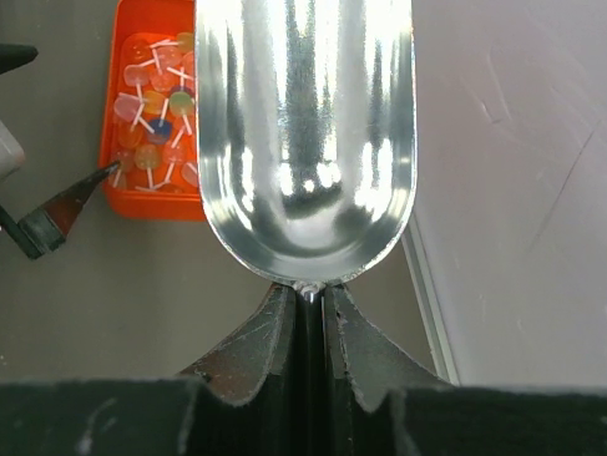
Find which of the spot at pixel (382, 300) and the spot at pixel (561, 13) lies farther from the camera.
The spot at pixel (382, 300).
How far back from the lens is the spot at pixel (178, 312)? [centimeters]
40.9 cm.
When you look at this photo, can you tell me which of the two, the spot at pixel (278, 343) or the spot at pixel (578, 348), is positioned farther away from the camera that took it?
The spot at pixel (578, 348).
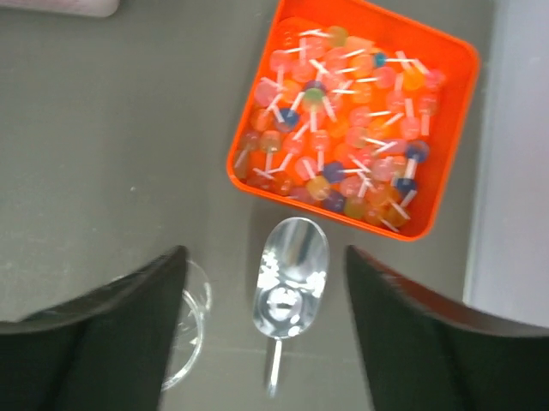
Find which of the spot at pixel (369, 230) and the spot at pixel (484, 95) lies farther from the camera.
The spot at pixel (484, 95).
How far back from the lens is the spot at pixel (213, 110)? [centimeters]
32.8 cm.
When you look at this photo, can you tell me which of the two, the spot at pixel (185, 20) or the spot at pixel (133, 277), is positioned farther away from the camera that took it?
The spot at pixel (185, 20).
